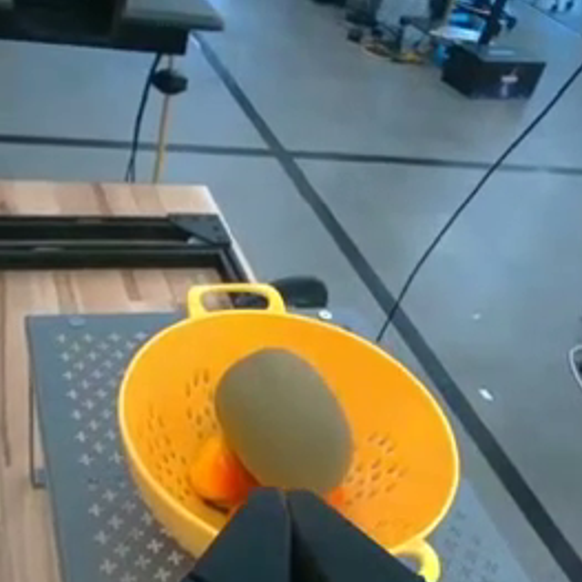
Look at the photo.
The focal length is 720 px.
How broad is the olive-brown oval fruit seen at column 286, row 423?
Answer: ~0.071 m
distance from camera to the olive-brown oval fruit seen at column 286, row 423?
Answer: ~0.312 m
